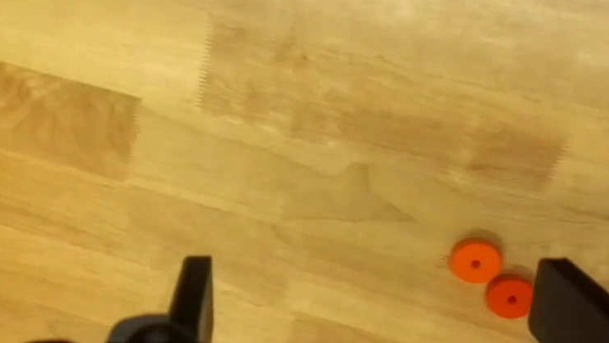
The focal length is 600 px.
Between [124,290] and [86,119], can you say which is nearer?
[86,119]

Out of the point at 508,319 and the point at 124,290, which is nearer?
the point at 508,319

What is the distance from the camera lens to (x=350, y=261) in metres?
0.503

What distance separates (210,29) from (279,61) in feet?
0.187

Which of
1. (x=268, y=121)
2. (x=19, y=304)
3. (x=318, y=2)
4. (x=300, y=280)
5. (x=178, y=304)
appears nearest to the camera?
(x=178, y=304)

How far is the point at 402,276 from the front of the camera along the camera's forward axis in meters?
0.500

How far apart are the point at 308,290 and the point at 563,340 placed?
15.01 inches

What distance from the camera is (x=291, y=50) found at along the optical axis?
450 millimetres

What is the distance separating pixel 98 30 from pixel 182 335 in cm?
40.3

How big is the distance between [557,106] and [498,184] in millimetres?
68

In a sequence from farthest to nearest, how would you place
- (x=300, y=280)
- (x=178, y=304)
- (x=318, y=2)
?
(x=300, y=280)
(x=318, y=2)
(x=178, y=304)

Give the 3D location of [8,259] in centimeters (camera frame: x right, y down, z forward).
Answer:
(-28.3, 8.4, 55.0)

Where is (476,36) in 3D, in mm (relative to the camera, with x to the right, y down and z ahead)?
(118, -92, 430)

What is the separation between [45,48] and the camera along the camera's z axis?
47.4 centimetres

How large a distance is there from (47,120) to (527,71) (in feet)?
1.234

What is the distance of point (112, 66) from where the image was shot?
472mm

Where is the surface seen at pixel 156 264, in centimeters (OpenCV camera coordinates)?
(-13.4, 8.4, 53.0)

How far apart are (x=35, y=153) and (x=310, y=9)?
26.6cm

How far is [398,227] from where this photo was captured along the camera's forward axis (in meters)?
0.486

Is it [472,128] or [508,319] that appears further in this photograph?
[508,319]

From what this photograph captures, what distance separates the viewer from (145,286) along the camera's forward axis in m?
0.540

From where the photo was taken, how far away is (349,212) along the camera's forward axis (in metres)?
0.487

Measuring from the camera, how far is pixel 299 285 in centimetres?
51.8
